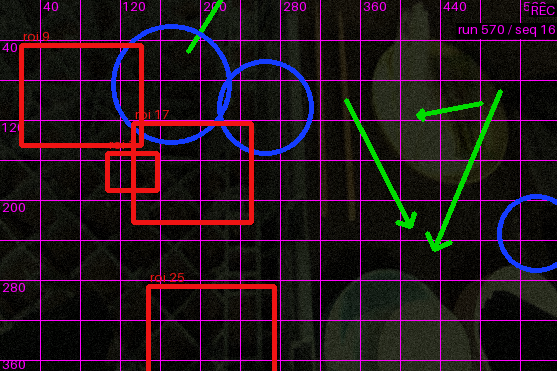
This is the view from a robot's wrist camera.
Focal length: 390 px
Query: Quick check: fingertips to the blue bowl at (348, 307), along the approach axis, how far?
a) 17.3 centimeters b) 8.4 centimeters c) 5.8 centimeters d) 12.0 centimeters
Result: a) 17.3 centimeters
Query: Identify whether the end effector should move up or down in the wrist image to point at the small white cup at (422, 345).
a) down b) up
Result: a) down
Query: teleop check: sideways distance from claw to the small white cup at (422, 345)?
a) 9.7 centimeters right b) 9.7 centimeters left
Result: a) 9.7 centimeters right
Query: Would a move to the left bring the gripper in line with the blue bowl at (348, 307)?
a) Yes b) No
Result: b) No
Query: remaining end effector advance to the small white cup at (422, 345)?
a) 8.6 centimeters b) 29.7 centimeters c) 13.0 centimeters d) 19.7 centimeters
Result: c) 13.0 centimeters
